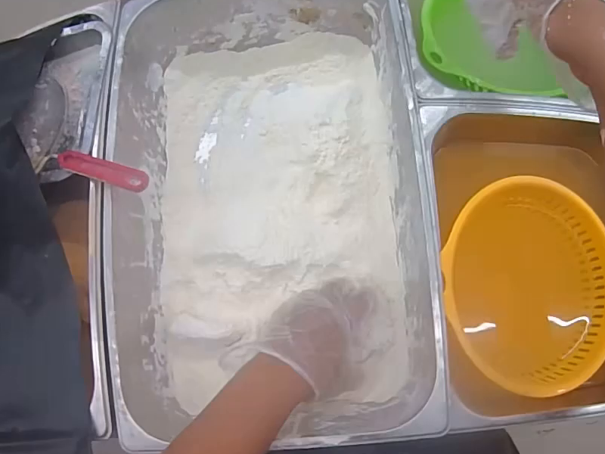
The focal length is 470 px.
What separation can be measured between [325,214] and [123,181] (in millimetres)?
236

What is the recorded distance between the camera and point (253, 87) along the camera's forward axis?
0.63 meters

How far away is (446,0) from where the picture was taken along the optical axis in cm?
51.3

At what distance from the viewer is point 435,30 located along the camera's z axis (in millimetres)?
513

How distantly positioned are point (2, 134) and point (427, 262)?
455mm

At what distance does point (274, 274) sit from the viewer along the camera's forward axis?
529mm

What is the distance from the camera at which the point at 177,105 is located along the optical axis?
615mm

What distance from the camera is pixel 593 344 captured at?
0.43 meters

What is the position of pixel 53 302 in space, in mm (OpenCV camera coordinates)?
(-272, 69, 454)

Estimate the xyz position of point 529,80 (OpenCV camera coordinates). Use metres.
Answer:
(0.256, -0.183, 0.483)

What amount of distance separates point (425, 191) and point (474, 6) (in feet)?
0.64

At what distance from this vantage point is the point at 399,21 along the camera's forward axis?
1.562 ft

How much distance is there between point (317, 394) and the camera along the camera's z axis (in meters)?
0.39

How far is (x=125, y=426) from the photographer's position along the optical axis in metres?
0.40

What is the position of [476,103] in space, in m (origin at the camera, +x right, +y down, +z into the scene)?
(0.177, -0.136, 0.457)
